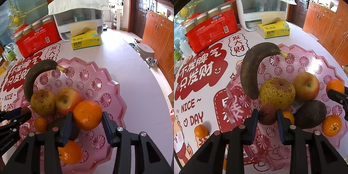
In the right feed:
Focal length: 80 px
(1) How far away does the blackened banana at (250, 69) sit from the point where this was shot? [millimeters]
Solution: 142 mm
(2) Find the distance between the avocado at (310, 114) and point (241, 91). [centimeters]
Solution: 13.7 cm
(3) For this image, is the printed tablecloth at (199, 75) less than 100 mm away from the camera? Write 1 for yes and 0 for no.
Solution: 0
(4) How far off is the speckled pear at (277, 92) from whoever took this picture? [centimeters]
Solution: 13.3 cm
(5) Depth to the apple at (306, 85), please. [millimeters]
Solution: 150 mm
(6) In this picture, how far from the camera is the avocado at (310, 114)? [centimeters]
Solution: 12.6 cm
